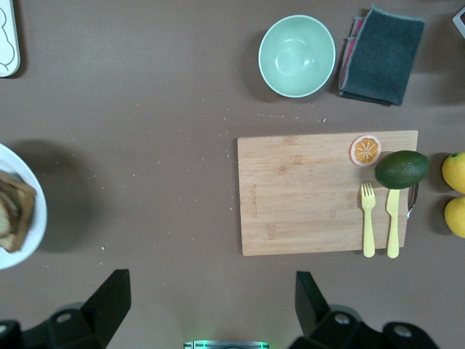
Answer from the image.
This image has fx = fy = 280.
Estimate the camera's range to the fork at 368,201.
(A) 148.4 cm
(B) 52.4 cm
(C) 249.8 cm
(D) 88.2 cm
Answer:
B
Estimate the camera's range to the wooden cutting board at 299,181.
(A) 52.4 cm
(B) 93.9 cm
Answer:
A
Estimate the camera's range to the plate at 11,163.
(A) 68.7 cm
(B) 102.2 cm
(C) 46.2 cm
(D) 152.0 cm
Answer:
C
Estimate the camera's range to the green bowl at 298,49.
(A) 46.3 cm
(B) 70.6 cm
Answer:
A
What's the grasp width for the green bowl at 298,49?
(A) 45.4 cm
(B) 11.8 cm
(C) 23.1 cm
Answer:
B
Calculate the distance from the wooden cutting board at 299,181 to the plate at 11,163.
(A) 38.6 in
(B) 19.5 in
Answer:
B
